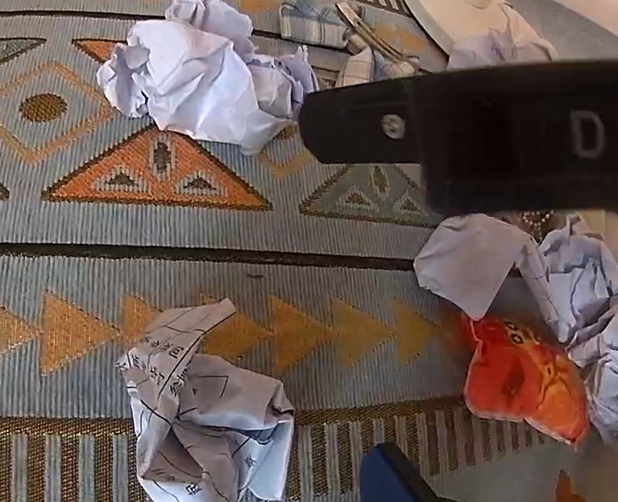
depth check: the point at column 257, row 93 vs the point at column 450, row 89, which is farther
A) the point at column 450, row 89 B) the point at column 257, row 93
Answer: B) the point at column 257, row 93
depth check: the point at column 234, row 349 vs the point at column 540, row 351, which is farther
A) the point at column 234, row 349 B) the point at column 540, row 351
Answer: B) the point at column 540, row 351
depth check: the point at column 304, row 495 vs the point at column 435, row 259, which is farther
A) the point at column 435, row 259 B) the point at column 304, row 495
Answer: A) the point at column 435, row 259
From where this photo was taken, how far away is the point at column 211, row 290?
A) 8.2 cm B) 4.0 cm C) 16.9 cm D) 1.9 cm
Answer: C) 16.9 cm
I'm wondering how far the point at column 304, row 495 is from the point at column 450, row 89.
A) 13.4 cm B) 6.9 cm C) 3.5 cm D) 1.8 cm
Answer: A) 13.4 cm
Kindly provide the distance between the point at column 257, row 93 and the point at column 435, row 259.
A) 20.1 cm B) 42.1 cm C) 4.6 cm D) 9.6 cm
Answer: D) 9.6 cm
